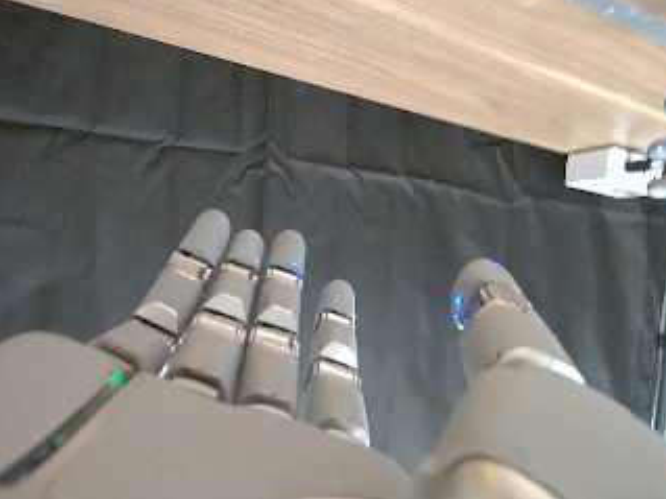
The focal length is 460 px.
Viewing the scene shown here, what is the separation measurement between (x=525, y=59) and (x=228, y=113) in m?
0.31

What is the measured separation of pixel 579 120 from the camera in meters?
0.62

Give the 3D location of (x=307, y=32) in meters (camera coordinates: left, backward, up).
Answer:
(0.024, -0.439, 0.177)

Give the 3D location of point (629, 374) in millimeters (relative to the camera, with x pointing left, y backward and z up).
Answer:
(-540, -867, -216)

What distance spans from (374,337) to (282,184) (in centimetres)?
22.5

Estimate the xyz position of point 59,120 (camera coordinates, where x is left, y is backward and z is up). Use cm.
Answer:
(27.6, -46.6, 11.8)

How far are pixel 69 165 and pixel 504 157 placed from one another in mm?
593

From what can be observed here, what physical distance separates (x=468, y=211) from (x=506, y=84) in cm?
21.4

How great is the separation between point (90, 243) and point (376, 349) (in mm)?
375

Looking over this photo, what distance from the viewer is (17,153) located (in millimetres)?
447

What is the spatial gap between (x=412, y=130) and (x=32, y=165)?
1.524 ft

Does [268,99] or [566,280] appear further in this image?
[566,280]

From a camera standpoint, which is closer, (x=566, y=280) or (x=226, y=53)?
(x=226, y=53)

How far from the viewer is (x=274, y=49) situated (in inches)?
18.62

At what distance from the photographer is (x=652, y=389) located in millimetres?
893

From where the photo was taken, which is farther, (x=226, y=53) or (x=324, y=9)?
(x=226, y=53)

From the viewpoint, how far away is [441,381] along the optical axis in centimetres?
67.9

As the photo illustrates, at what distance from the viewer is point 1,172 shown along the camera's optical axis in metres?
0.44

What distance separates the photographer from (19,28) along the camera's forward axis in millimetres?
454

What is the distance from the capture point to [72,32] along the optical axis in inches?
18.73

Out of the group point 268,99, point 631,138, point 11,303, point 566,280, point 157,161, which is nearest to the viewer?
point 11,303

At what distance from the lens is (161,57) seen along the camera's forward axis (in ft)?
1.70

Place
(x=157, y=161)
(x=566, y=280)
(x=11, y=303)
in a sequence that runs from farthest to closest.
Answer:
1. (x=566, y=280)
2. (x=157, y=161)
3. (x=11, y=303)
